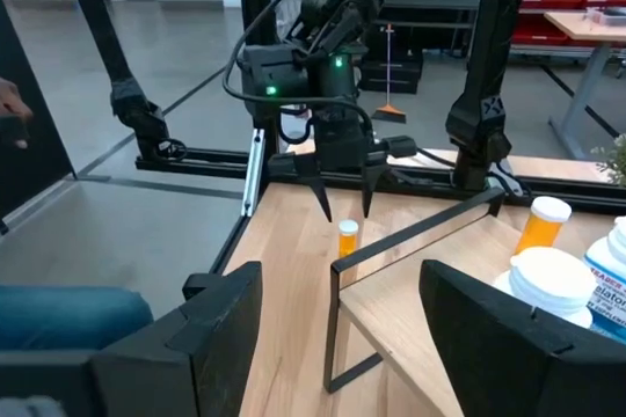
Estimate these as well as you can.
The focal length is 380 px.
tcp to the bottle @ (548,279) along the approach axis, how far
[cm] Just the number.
7.9

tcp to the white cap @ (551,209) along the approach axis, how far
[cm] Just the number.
17.3

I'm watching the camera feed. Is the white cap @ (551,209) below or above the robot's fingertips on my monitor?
above

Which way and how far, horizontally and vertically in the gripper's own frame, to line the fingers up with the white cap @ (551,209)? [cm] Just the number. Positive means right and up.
[18.0, -4.4]

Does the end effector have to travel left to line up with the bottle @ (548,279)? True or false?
false

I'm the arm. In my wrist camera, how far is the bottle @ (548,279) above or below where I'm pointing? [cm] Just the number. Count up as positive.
-5.0

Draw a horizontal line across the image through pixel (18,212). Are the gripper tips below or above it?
below

